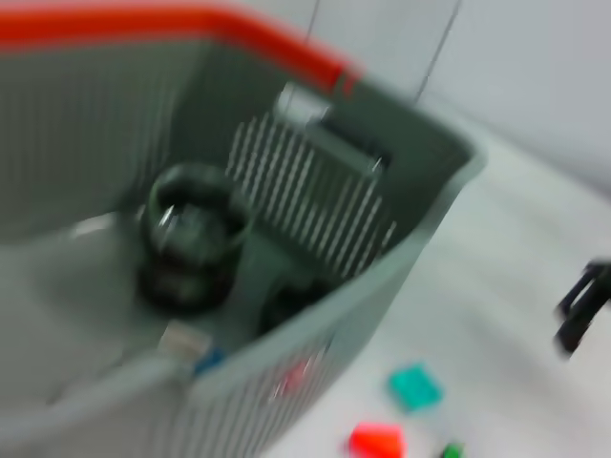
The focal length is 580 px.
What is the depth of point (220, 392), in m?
0.216
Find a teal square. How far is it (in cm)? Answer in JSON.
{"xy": [414, 388], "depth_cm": 44.3}
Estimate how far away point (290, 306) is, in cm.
46.4
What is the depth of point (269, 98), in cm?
47.8
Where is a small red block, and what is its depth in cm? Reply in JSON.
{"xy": [372, 441], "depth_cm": 39.0}
